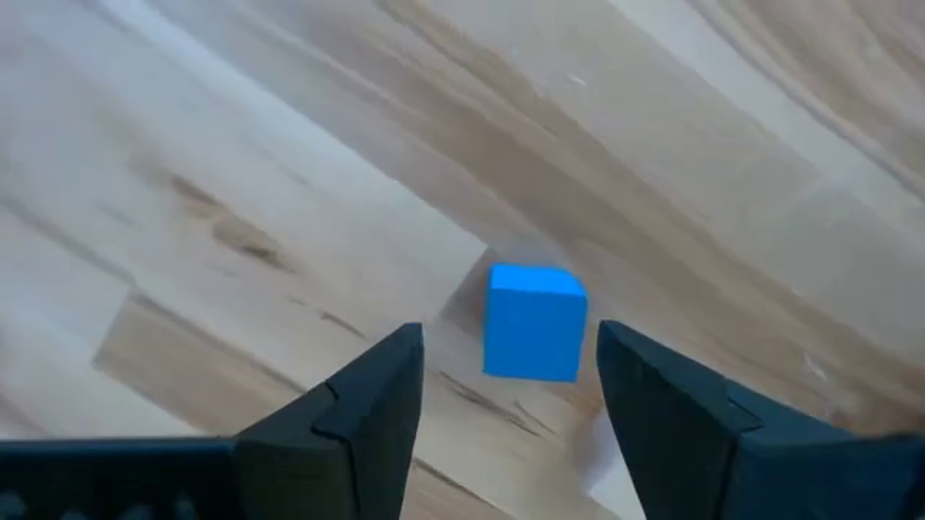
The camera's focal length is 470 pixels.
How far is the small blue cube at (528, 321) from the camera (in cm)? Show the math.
Real size ≈ 3.0 cm
Endpoints: (486, 318), (584, 327)
Size in the image = √((584 − 486)² + (327 − 318)²) = 98 px
Distance = focal length × real size / size in the image = 470 × 3.0 / 98 = 14.4 cm
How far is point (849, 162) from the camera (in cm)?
16.0
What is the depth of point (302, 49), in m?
0.16
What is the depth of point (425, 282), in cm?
17.7
